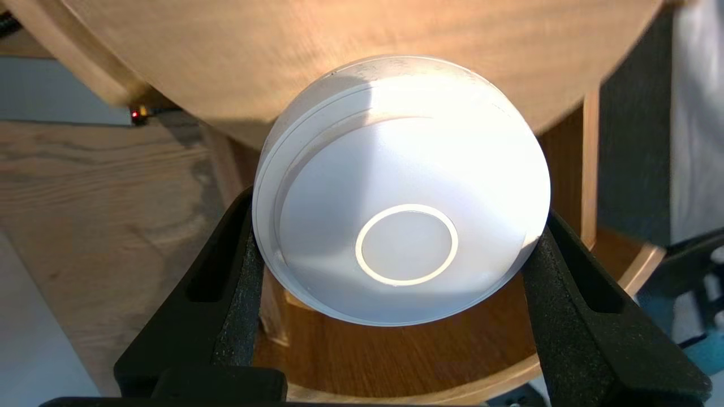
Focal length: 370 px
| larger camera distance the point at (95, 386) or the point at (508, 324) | The point at (95, 386) |
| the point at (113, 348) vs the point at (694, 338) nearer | The point at (694, 338) |
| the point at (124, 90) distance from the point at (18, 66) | 25.9 inches |
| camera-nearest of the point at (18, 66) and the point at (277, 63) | The point at (277, 63) |
